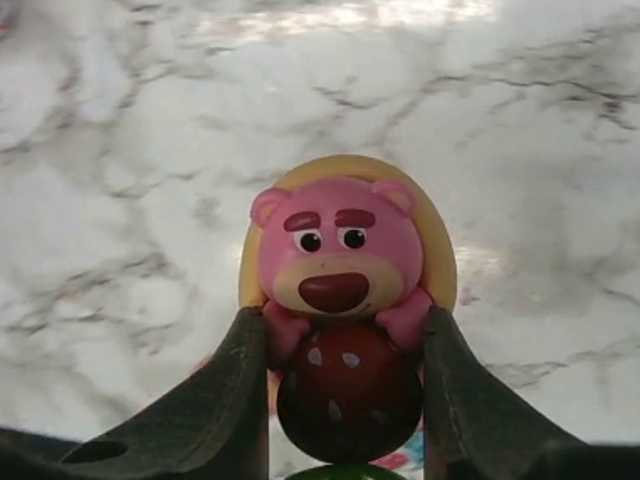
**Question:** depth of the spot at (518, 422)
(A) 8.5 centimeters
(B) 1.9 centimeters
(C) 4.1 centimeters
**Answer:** A

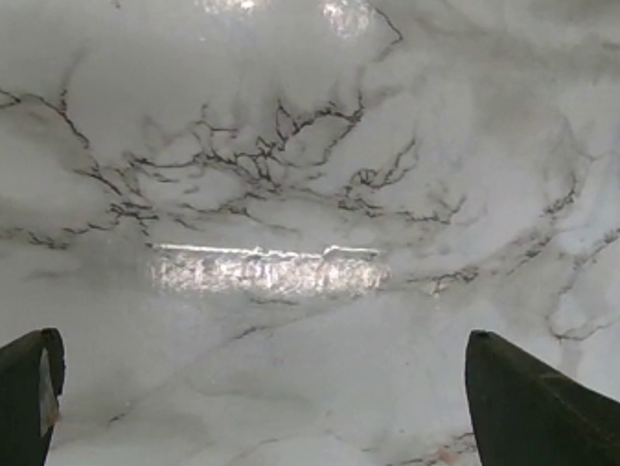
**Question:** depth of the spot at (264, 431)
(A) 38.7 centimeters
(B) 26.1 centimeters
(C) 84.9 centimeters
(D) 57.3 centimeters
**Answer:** B

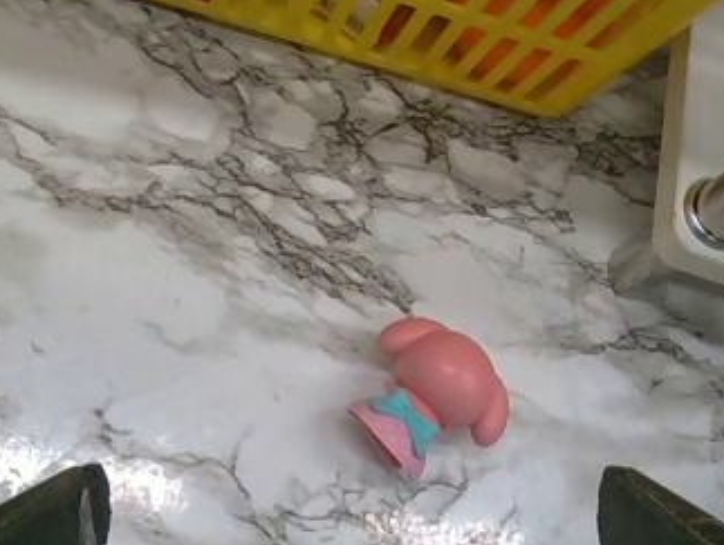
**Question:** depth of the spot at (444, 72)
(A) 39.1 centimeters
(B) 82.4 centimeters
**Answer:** A

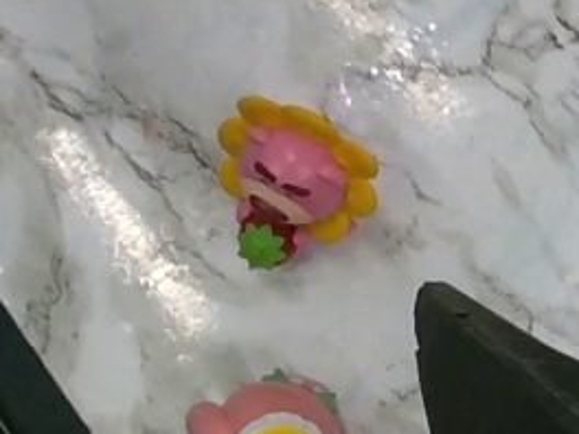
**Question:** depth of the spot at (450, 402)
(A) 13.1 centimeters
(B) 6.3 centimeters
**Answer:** A

